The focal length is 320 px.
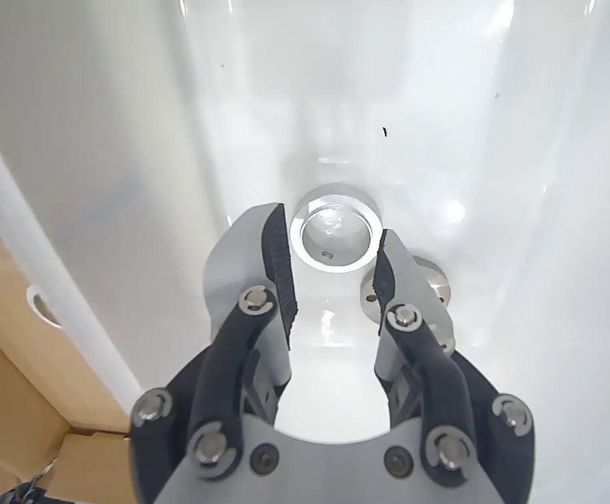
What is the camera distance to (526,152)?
14.3 centimetres

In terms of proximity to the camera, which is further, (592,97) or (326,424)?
(326,424)

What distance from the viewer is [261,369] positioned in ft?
0.273

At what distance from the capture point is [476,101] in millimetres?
132

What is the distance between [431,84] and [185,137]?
0.388ft

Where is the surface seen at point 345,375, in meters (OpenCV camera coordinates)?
(0.033, 0.101, 0.261)

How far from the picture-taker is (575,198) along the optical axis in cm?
15.0

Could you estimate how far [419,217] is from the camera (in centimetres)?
17.0

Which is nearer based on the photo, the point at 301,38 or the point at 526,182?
the point at 301,38

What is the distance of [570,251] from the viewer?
168mm

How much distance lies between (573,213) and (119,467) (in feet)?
1.512

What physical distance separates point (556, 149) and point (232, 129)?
159mm

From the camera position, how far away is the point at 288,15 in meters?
0.123

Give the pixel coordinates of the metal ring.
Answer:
[341,262]

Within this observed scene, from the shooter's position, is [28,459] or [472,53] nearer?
[472,53]

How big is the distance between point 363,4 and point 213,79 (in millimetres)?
71

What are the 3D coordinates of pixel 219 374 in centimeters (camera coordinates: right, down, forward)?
(-1.9, 2.8, 7.3)

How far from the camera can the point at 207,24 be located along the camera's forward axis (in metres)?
0.128
